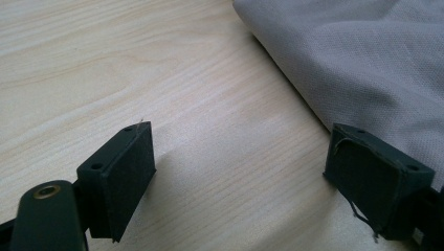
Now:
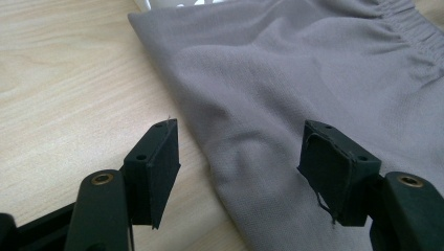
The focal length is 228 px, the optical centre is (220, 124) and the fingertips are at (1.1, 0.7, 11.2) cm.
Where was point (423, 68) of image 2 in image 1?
out of view
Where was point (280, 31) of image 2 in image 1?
[422, 1]
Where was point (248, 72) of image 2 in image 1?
[404, 48]
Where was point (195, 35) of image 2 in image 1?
[319, 13]
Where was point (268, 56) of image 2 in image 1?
[429, 26]
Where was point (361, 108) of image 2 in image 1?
out of view
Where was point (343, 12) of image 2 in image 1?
out of view
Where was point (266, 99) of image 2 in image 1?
[434, 80]
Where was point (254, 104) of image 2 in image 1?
[417, 86]
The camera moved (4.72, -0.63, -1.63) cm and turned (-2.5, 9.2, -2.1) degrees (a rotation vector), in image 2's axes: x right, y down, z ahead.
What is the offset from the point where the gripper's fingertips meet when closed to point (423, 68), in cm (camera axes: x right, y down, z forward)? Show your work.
Same point in image 1: out of view, so can't triangulate
Depth by eye ≈ 16.1 cm
Right of the camera ≈ 14.5 cm
Down from the camera ≈ -4.1 cm
From the fingertips = (right, down, depth) − fingertips = (14.5, -4.1, 16.1) − (1.1, 0.7, 11.2) = (13.4, -4.8, 4.9) cm
If I closed now, would that point be between the fingertips? no
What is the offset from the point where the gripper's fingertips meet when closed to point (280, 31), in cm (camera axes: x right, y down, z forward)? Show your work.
Same point in image 1: (422, 1)
Lens distortion: small
Without the rotation = (422, 1) rotated by (2.5, -9.2, 2.1) degrees = (372, 10)
Parallax in x = 372 − 280 = 92 px
Pixels from centre = 372 − 220 = 152 px
Depth = (focal length × move right − pixels from centre × move ahead) / parallax = (228 × 4.72 − 152 × (-1.63)) / 92 = (1076.16 − (-247.76)) / 92 = 1323.92 / 92 = 14.4 cm
Right of the camera = (x − centre x) × depth / focal length = (280 − 220) × 14.4 / 228 = 3.8 cm
Down from the camera = (y − centre y) × depth / focal length = (31 − 124) × 14.4 / 228 = -5.9 cm
From the fingertips = (right, down, depth) − fingertips = (3.8, -5.9, 14.4) − (1.1, 0.7, 11.2) = (2.7, -6.6, 3.2) cm
If I closed now, would that point be between the fingertips? no
